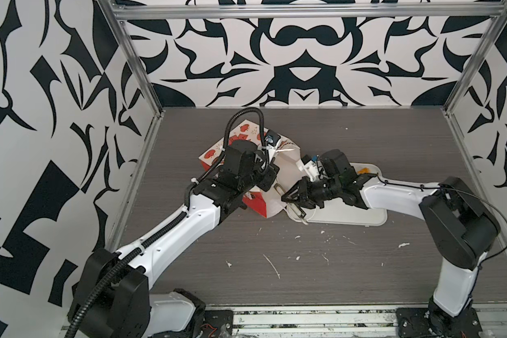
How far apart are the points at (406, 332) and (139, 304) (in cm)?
62.0
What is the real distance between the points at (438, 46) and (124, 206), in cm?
119.5
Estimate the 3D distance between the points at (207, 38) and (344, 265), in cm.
83.3
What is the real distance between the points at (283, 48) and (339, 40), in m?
0.20
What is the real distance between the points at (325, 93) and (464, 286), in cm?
81.8
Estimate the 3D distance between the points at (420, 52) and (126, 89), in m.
1.03
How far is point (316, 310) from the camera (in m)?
0.78
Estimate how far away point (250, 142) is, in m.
0.67
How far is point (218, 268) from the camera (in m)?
0.85
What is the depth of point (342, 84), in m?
1.20
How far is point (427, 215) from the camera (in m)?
0.51
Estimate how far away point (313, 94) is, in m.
1.23
